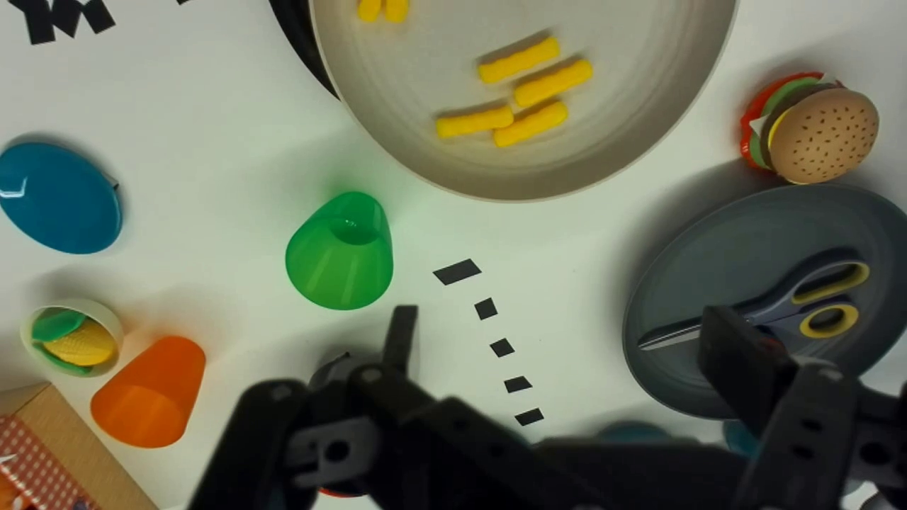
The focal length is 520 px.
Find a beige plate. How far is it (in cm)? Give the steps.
Position in the image: (424, 85)
Edge pixels: (342, 100), (694, 100)
Apparent span = 694 − 342 = 352 px
True span ≈ 22.7 cm
Distance = focal length × true span ÷ apparent span = 520 × 22.7 ÷ 352 = 33.5 cm
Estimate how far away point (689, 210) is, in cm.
44.2
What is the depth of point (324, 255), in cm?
38.2
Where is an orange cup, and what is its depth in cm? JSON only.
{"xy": [149, 393], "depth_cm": 43.4}
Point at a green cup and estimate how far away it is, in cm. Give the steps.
Position in the image: (340, 262)
Edge pixels: (304, 297), (385, 216)
Apparent span = √((385 − 304)² + (297 − 216)²) = 115 px
True span ≈ 8.9 cm
Distance = focal length × true span ÷ apparent span = 520 × 8.9 ÷ 115 = 40.2 cm
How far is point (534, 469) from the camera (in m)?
0.078
